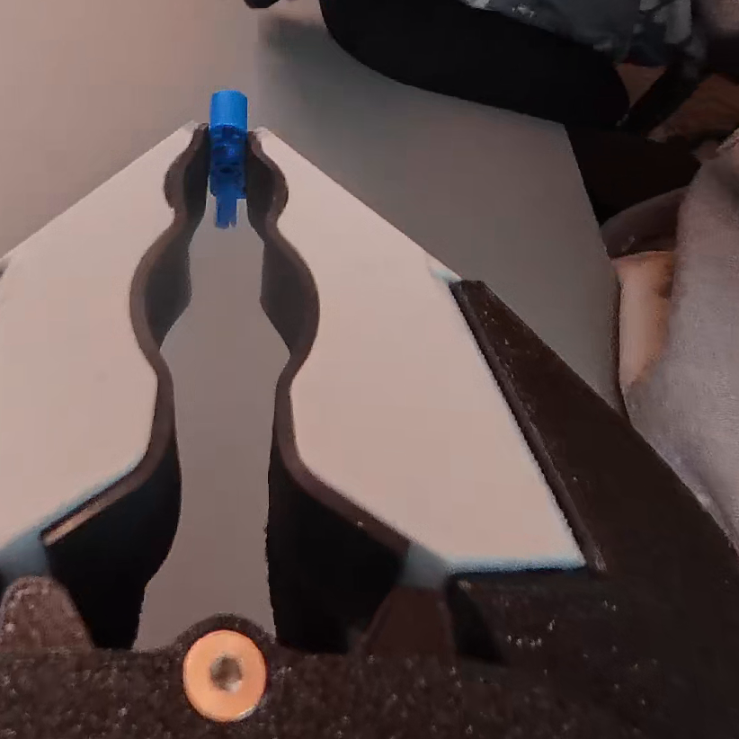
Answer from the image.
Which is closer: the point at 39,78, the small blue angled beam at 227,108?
Going with the small blue angled beam at 227,108.
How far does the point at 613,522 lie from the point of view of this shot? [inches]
The depth is 3.0 in.
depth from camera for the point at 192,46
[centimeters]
It's 29.8 cm away.
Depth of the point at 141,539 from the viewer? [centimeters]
Maybe 7.5 cm.
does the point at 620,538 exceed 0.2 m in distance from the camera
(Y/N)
N
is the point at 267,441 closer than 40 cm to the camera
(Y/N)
Y
